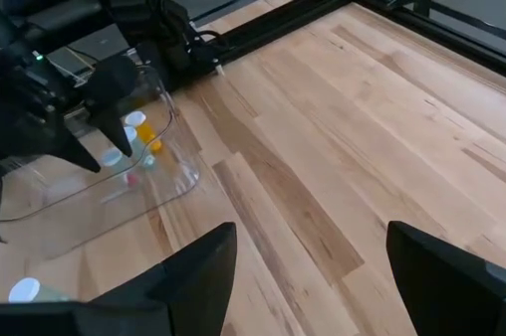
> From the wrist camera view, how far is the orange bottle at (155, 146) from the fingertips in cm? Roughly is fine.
44 cm
